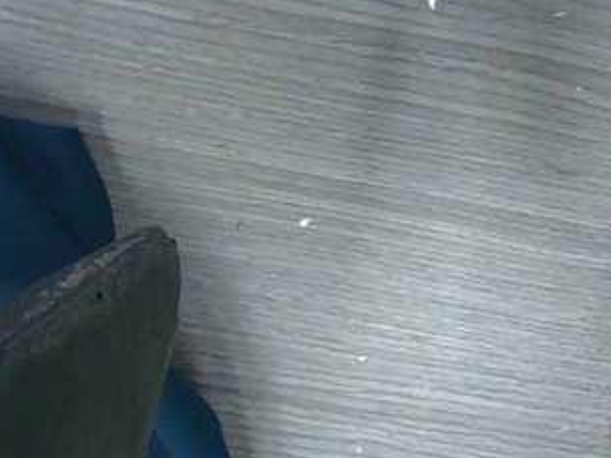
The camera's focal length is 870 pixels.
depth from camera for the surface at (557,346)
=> Maybe 0.262 m.
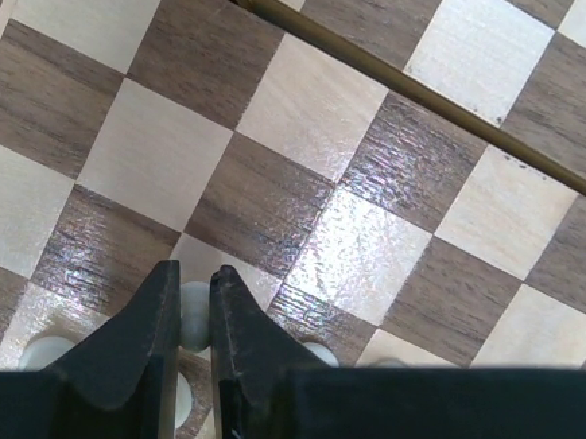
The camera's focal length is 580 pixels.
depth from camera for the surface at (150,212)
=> Maybe 0.148 m.
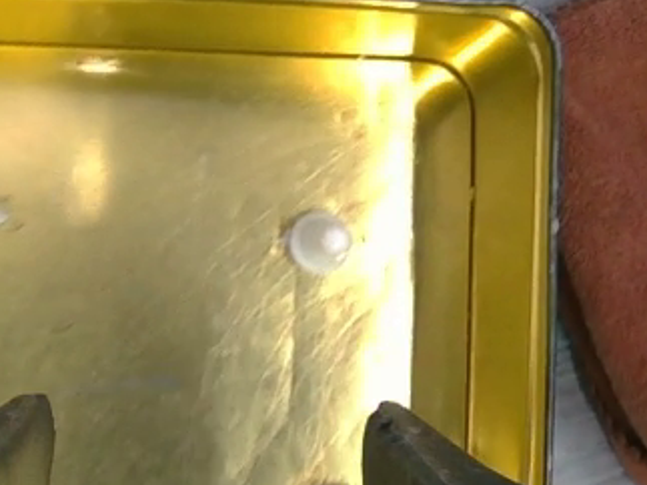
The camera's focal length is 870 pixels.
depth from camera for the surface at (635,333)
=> Maybe 0.209 m.
